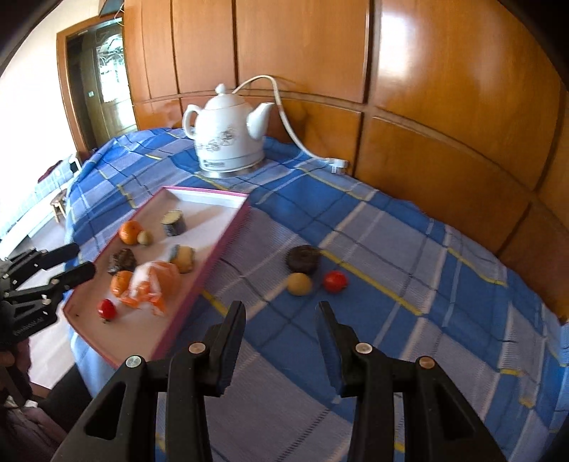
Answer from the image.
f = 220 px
1. I'd like the distance from the camera to the tabletop at (409, 355). Measure in cm. A rough figure will do. Just the number.
20
2. Of the two, point (355, 116) and point (268, 297), which is closest to the camera?
point (268, 297)
3. Which is more close to camera, point (282, 97) or point (151, 218)?
point (151, 218)
4. Which is nearer to the camera, would you say: point (352, 157) or point (295, 196)?
point (295, 196)
5. What is the depth value of point (399, 397)? Measure in cm. A rough figure will do. Just the number.
16
6. how far between the tabletop at (409, 355) and point (151, 218)
Measure in cm. A rough figure will do. Just the number.
45
